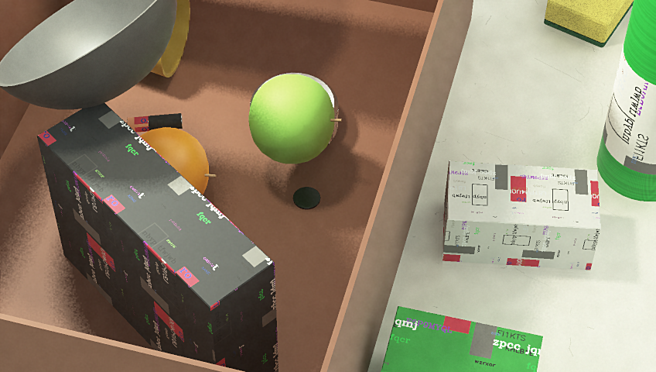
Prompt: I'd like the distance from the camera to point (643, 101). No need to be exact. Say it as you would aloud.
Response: one hundred twenty-eight centimetres

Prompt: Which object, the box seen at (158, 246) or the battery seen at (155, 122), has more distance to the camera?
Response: the battery

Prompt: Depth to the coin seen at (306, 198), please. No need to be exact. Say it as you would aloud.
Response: one hundred thirty-seven centimetres

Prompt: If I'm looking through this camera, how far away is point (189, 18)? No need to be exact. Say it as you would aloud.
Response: one hundred forty-eight centimetres

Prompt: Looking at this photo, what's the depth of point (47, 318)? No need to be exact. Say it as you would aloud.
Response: one hundred twenty-nine centimetres

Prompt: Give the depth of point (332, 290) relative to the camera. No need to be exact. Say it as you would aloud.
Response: one hundred thirty-one centimetres

